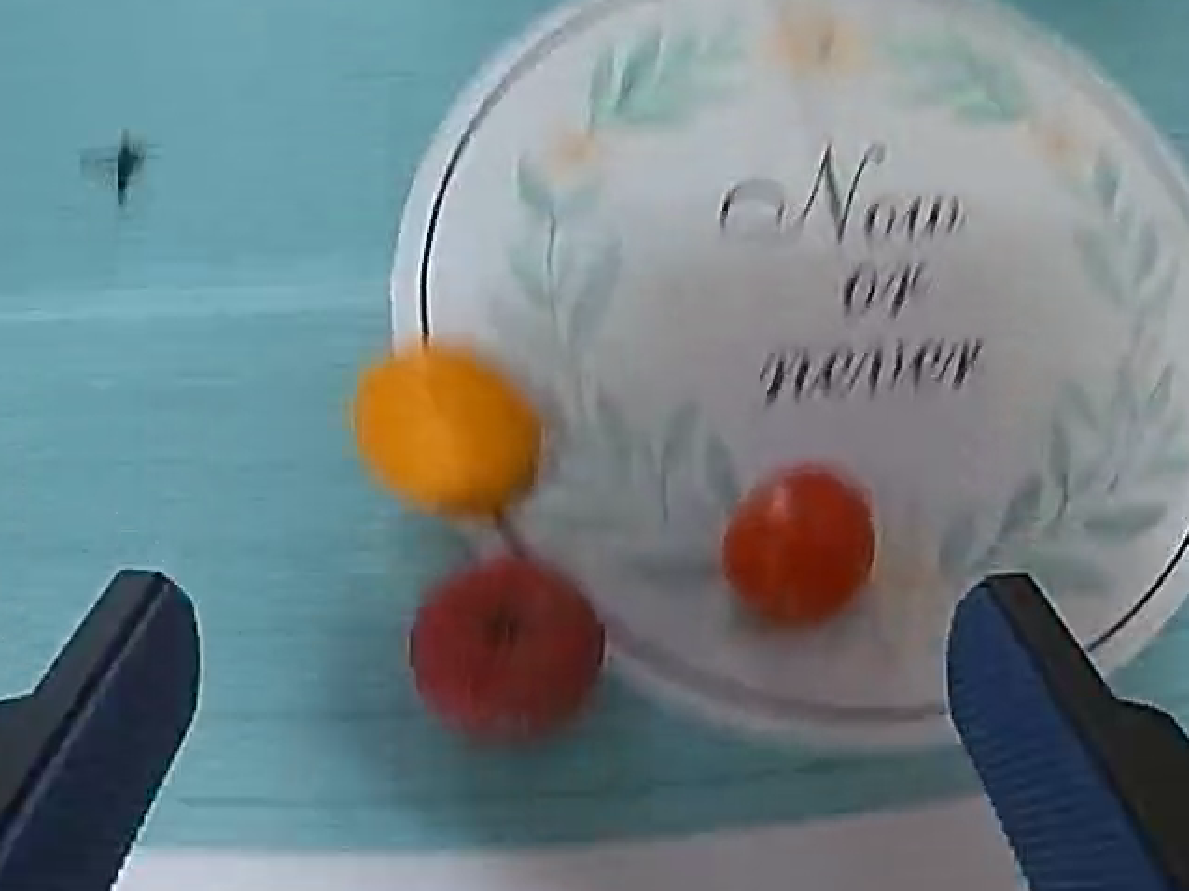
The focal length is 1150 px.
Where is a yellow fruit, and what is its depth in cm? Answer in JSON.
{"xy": [435, 419], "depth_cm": 20.4}
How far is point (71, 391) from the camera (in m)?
0.232
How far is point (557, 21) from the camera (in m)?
0.285
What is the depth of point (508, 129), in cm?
26.8
